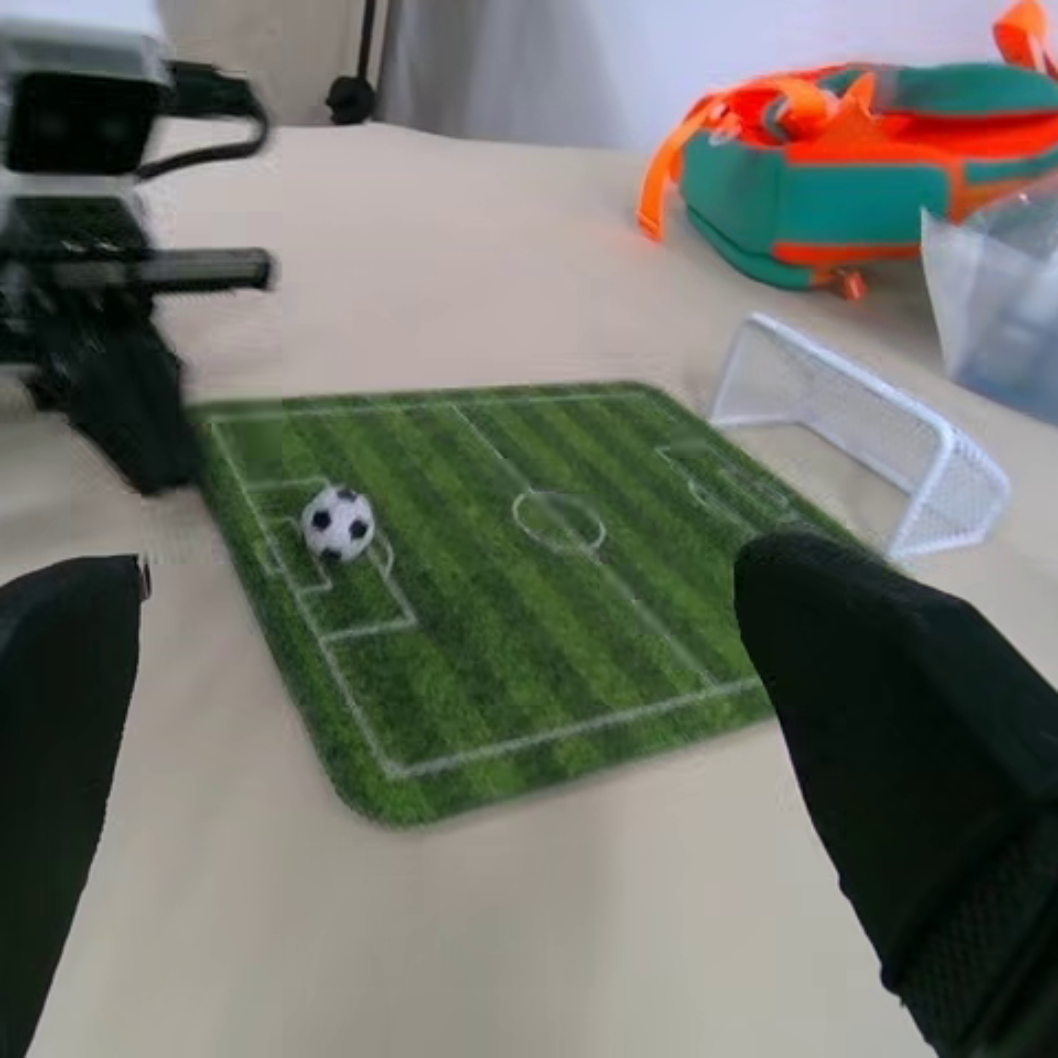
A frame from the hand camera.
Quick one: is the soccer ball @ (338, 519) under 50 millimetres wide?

yes

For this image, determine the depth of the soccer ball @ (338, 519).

25.6 centimetres

